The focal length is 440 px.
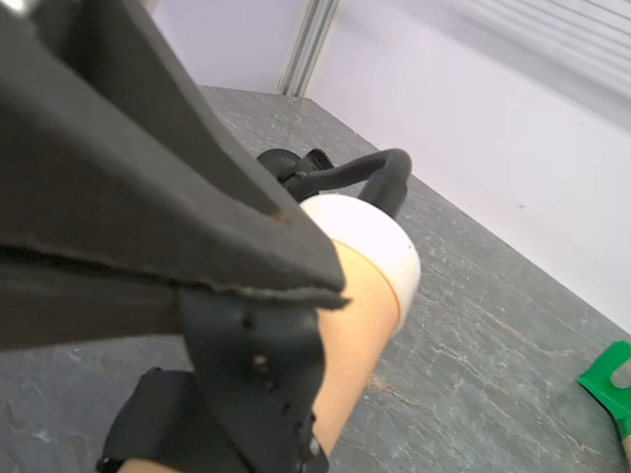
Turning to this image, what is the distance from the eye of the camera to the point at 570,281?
530 millimetres

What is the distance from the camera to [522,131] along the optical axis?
0.560 meters

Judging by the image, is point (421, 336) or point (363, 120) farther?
point (363, 120)

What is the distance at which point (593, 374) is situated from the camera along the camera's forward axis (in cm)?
36.7

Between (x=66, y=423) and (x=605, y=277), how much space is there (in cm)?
54.2

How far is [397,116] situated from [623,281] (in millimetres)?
332

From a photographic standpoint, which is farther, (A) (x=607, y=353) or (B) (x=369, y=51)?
(B) (x=369, y=51)

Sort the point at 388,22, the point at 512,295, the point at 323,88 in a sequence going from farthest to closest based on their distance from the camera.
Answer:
the point at 323,88 > the point at 388,22 > the point at 512,295

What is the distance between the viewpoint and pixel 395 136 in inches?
25.73

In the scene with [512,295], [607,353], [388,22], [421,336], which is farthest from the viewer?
[388,22]

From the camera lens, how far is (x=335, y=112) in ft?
2.334

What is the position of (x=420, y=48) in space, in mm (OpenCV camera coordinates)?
(141, -236, 630)

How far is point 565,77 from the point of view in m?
0.534

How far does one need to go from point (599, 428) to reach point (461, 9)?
48.1 centimetres

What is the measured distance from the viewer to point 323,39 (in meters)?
0.712

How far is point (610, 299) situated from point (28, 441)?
0.556 m

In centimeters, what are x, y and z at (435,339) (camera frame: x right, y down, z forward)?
(8.7, 7.1, 33.0)

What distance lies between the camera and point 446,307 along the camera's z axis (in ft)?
1.232

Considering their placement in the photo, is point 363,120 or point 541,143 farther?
point 363,120

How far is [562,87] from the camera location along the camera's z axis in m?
0.535

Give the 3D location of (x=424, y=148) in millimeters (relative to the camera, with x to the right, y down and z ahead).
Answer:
(147, -111, 630)

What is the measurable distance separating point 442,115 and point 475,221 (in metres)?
0.141

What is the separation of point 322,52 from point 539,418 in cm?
58.4
